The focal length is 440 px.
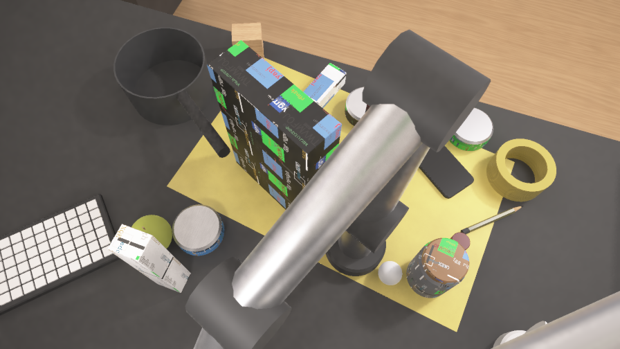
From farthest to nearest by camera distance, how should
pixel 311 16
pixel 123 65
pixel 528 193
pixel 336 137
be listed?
pixel 311 16, pixel 123 65, pixel 528 193, pixel 336 137

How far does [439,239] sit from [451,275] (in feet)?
0.179

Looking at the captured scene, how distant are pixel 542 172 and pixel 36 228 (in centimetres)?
91.1

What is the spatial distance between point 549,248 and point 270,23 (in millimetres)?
1539

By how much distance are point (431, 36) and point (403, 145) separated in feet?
5.573

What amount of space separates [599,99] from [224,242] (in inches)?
68.18

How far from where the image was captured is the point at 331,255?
2.404ft

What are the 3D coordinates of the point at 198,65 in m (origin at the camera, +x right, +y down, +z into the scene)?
(-0.236, -0.232, 0.935)

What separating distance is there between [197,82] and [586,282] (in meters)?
0.775

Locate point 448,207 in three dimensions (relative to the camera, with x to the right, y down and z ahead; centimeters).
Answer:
(25.6, 6.1, 81.0)

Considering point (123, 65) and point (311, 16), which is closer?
point (123, 65)

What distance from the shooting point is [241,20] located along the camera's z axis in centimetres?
195.6

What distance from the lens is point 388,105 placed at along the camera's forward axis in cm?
39.4

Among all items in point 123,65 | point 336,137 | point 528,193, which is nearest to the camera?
point 336,137

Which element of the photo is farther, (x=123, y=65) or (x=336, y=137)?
(x=123, y=65)

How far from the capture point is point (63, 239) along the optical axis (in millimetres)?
757

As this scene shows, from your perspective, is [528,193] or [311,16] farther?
[311,16]

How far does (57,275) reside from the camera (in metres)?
0.733

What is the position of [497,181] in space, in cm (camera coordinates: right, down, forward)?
(34.3, 1.2, 80.6)

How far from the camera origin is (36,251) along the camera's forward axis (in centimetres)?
74.8

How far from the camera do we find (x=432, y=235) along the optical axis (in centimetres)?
78.7

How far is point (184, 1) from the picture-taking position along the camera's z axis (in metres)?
2.000

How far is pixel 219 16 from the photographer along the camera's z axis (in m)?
1.965
